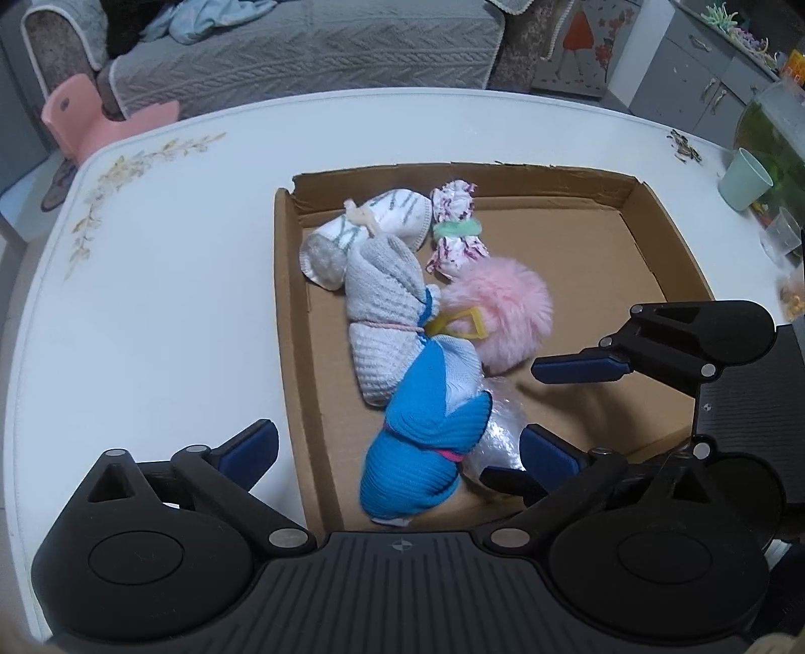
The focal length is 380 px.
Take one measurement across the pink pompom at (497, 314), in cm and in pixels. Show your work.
Actual size ≈ 6.7 cm
Edges: (450, 277), (540, 347)
Size in the image = √((540 - 450)² + (347 - 277)²) = 114 px
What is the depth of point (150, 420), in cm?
20.5
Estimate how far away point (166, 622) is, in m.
0.033
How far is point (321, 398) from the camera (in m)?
0.223
